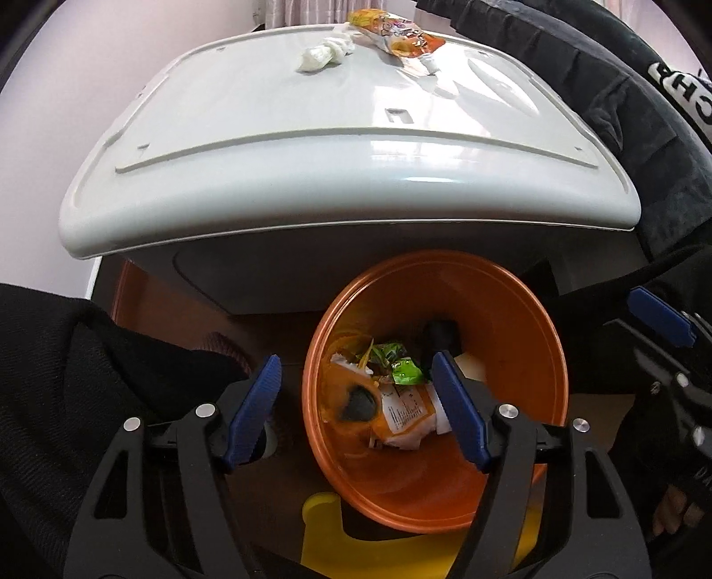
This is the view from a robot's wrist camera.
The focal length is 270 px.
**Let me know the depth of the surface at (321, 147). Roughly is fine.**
approx. 6in

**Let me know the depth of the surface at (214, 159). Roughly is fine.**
approx. 6in

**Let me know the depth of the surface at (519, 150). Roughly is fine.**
approx. 7in

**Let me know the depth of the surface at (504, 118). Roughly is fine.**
approx. 8in

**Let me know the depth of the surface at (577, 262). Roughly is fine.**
approx. 14in

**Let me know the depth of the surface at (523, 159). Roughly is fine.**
approx. 7in

